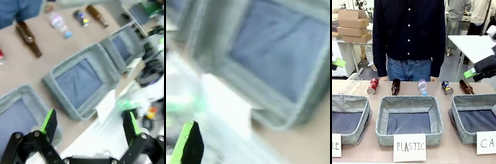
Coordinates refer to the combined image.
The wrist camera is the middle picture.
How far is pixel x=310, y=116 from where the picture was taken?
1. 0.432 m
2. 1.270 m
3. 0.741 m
1.
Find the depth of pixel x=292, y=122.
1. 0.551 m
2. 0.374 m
2.
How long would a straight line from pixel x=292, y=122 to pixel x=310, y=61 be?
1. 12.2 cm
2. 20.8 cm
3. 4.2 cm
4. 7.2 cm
1.
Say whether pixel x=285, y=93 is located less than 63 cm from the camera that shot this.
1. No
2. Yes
2.
